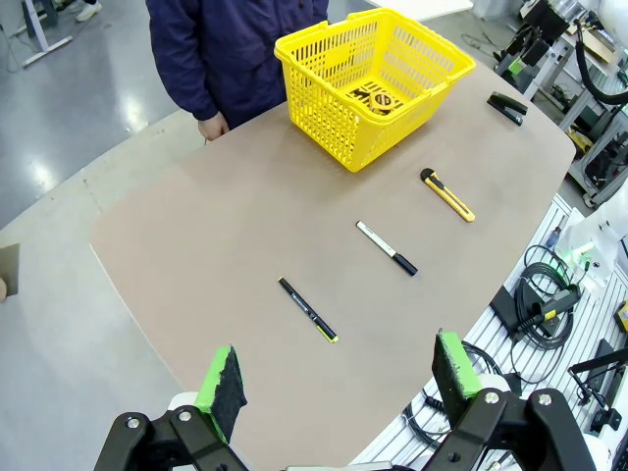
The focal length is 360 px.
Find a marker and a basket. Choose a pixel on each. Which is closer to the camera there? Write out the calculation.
Marker: at (397, 257), depth ≈ 60.4 cm
Basket: at (369, 76), depth ≈ 81.2 cm
Compare the depths: 60.4 < 81.2
Closer to the camera: marker
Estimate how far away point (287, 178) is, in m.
0.66
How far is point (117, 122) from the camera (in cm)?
180.8
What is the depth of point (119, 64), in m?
2.06
